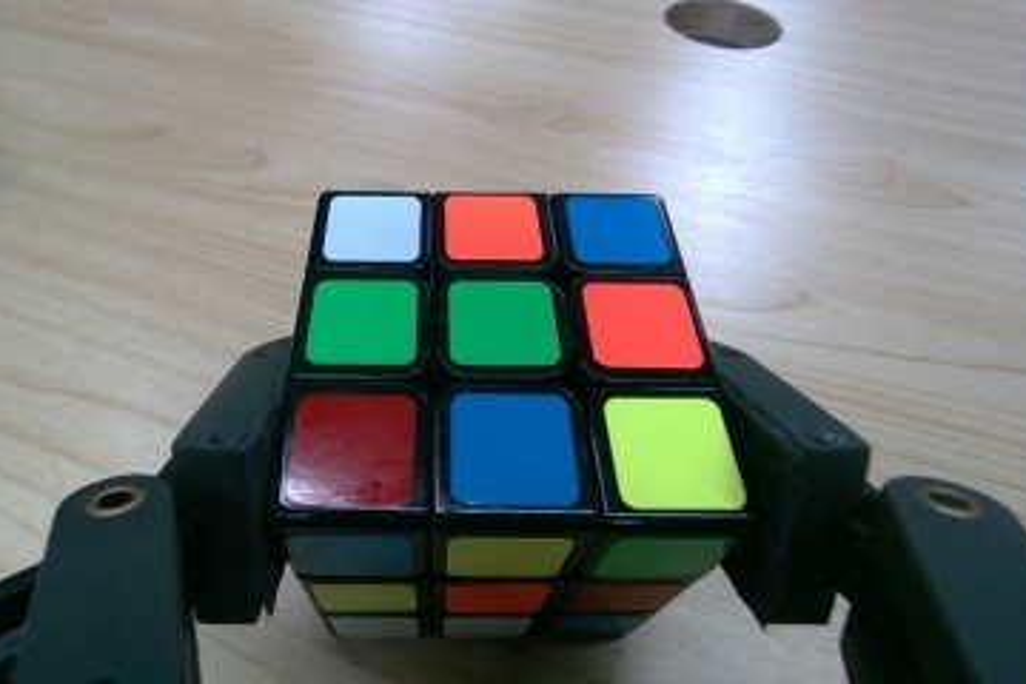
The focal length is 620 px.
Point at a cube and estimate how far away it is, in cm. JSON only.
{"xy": [505, 343], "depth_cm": 7.5}
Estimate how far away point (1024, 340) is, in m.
0.158
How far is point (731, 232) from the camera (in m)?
0.183
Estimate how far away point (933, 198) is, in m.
0.194
